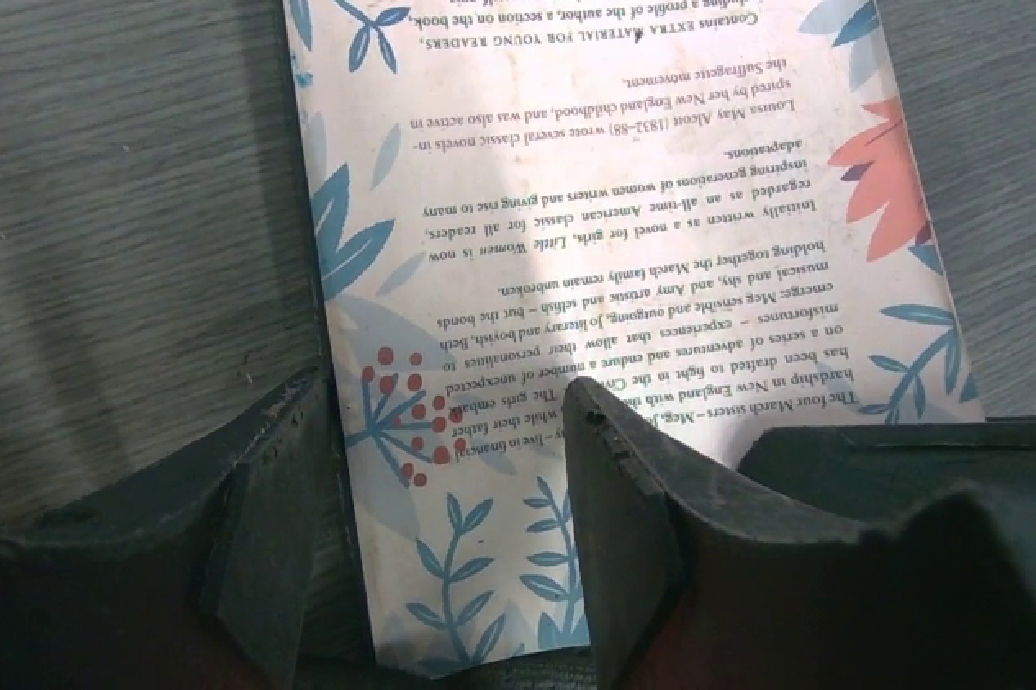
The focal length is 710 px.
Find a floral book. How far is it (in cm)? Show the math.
Pixel: (617, 198)
Endpoints: (324, 295), (925, 208)
Size in the image = √((925 - 324)² + (295 - 208)²) = 607 px
Actual size ≈ 13.7 cm
Distance = focal length · actual size / size in the image = 710 · 13.7 / 607 = 16.0 cm
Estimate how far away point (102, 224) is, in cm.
14.9
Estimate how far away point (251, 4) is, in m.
0.156
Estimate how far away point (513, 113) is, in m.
0.150
